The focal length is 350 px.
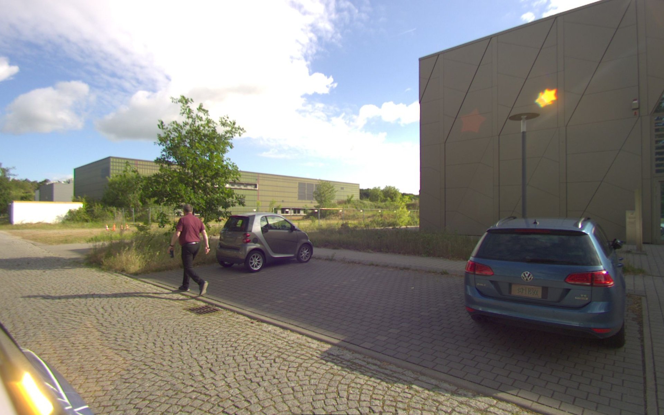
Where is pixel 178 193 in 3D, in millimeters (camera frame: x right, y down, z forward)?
(-4780, -389, 11117)

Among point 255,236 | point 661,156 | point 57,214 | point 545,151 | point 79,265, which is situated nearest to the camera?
point 255,236

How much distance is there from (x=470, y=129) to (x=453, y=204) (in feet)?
12.8

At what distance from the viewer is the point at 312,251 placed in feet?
35.1

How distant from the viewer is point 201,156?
1174 cm

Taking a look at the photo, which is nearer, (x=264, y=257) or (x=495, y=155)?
(x=264, y=257)

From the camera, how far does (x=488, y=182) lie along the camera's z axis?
1724 centimetres

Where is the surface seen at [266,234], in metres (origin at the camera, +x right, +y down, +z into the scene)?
(-1.66, 0.76, 9.47)

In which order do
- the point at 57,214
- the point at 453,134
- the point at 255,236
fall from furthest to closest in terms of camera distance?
the point at 57,214 → the point at 453,134 → the point at 255,236

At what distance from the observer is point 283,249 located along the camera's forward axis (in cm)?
985

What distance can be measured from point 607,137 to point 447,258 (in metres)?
9.56

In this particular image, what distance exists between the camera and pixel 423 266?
368 inches

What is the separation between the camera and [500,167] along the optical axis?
55.3 feet

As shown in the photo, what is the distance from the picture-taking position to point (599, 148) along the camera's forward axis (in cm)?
1434

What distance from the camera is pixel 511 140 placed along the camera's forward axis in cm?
1658

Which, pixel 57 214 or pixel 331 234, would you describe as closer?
pixel 331 234

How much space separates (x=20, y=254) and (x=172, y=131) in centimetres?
805

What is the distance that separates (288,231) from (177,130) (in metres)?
5.83

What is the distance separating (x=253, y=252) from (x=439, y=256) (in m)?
5.87

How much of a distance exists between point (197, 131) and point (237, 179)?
208 centimetres

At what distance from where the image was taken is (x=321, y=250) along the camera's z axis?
13.3 metres

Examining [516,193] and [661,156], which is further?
[516,193]

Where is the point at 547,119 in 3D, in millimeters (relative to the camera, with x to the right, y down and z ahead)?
(9940, -3804, 15538)
